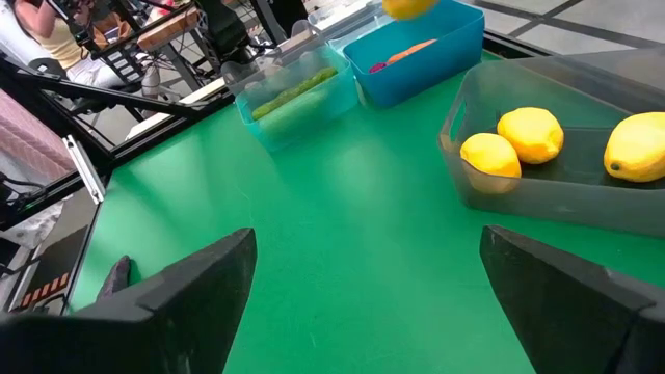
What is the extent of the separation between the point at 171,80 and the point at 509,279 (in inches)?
123.72

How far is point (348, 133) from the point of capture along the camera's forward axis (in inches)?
20.44

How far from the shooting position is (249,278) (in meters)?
0.10

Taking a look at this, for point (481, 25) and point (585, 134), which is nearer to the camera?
point (585, 134)

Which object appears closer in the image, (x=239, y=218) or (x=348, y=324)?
(x=348, y=324)

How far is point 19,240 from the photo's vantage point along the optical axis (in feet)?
9.37

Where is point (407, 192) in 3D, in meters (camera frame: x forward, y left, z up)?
(0.396, -0.088, -0.004)

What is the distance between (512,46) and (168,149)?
26.68 inches

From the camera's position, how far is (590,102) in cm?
34.3

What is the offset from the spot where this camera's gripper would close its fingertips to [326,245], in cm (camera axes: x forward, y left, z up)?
(28.0, 1.7, -4.6)

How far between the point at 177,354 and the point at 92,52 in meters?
2.65

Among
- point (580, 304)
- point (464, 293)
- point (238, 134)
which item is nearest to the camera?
point (580, 304)

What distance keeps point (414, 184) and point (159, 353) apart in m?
0.36

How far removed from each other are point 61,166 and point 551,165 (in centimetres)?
370.3

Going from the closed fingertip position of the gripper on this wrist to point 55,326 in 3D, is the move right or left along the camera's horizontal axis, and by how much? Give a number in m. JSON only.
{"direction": "left", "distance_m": 0.045}

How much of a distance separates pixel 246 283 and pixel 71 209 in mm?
3932

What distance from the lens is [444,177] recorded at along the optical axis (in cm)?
39.1

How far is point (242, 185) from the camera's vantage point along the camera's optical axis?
53.6cm

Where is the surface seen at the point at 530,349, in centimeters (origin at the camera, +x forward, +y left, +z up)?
(8.4, -4.9, -4.0)

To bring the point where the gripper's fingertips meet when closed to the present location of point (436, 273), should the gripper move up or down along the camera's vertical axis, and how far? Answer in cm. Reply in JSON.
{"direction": "down", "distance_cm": 6.0}

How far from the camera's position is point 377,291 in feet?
1.07

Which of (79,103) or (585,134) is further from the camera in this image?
(79,103)

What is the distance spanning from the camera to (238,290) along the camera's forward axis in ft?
0.31

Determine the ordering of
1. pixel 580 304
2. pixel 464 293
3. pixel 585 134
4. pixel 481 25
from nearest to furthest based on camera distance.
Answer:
pixel 580 304
pixel 464 293
pixel 585 134
pixel 481 25

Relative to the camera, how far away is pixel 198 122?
76.9 cm

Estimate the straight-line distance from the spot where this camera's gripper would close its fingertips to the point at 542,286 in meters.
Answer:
0.05

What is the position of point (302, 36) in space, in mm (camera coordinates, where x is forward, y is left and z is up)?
(708, 62, 319)
